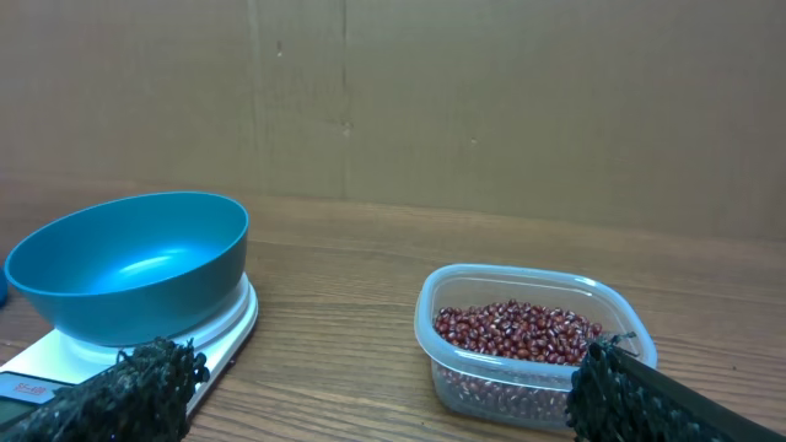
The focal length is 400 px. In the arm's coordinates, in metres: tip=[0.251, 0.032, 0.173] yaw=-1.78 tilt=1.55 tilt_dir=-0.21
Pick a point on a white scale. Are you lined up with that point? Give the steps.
White scale: pixel (62, 361)
Spot straight below the gripper: below the picture
Offset right in the picture ≈ -0.243 m
Offset up in the picture ≈ 0.151 m
Picture right, in the arm's axes = (cos(yaw), sin(yaw)) = (cos(-1.78), sin(-1.78)) = (-0.208, -0.978)
Picture up, in the arm's axes = (-sin(yaw), cos(yaw)) = (0.978, -0.208)
Move = offset right × picture right + offset up × picture up = -0.243 × (-0.208, -0.978) + 0.151 × (0.978, -0.208) = (0.198, 0.206) m
New position = tip + move = (0.251, 0.032) + (0.198, 0.206) = (0.449, 0.238) m
Length of the move = √(0.198² + 0.206²) = 0.286 m
Lined up (within 0.02 m)? 0.286 ≥ 0.02, so no
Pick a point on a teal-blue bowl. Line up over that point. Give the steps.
Teal-blue bowl: pixel (127, 270)
Spot straight below the gripper: below the picture
Offset right in the picture ≈ -0.241 m
Offset up in the picture ≈ 0.240 m
Picture right, in the arm's axes = (cos(yaw), sin(yaw)) = (cos(-1.78), sin(-1.78)) = (-0.208, -0.978)
Picture up, in the arm's axes = (-sin(yaw), cos(yaw)) = (0.978, -0.208)
Move = offset right × picture right + offset up × picture up = -0.241 × (-0.208, -0.978) + 0.240 × (0.978, -0.208) = (0.285, 0.186) m
New position = tip + move = (0.251, 0.032) + (0.285, 0.186) = (0.536, 0.218) m
Length of the move = √(0.285² + 0.186²) = 0.340 m
Lined up already (within 0.02 m)? 0.340 ≥ 0.02, so no
